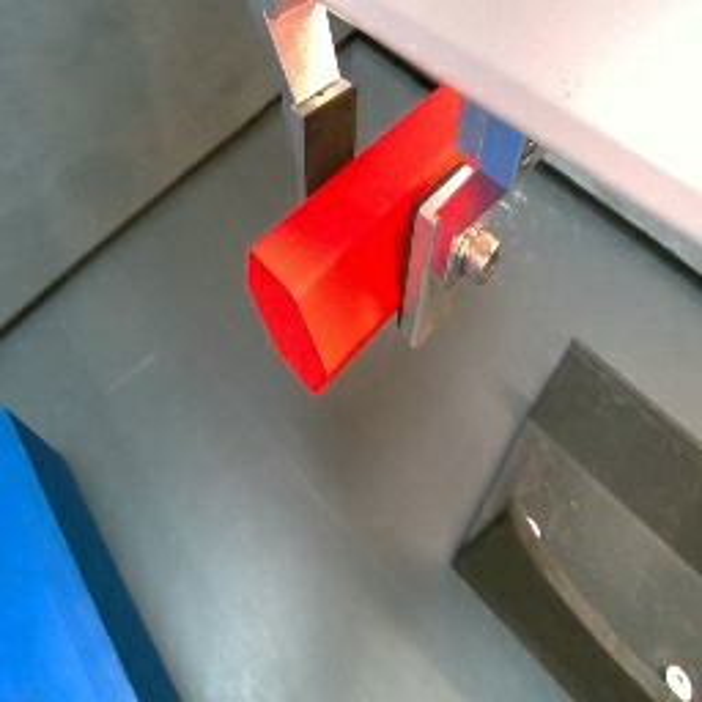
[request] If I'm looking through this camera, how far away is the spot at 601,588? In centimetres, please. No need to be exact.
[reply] 21
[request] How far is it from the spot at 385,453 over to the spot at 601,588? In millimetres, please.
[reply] 115
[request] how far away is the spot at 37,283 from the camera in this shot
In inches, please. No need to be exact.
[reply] 10
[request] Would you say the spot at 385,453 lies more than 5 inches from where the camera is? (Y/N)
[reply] Y
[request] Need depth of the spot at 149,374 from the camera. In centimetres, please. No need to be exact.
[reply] 24
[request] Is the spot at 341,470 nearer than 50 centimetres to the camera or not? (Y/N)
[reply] Y
